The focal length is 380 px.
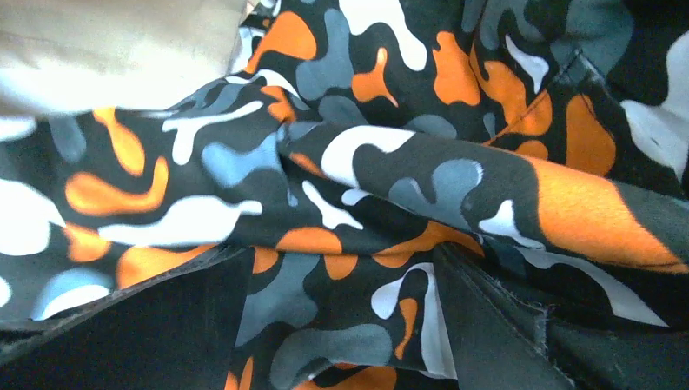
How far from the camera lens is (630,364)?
0.049 m

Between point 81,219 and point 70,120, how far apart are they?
0.038 metres

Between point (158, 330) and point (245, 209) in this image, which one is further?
point (245, 209)

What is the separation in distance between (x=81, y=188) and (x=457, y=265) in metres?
0.129

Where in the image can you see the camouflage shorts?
(391, 164)

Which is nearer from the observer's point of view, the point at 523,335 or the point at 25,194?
the point at 523,335

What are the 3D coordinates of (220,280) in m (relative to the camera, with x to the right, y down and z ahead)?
(-0.036, 0.025, 0.109)

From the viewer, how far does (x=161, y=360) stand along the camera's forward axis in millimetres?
77

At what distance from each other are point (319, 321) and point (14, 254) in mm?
103

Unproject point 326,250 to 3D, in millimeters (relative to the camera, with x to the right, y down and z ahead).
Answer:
(-6, 18, 123)

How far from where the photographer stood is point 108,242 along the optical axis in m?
0.126

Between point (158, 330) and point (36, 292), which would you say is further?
point (36, 292)

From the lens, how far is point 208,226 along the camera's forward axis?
0.122 meters

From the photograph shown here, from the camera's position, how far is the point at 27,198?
128 millimetres

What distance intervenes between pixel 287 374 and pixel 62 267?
3.22 inches

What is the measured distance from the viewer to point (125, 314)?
67mm

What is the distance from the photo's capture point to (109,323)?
6.2 cm

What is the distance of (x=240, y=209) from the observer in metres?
0.121
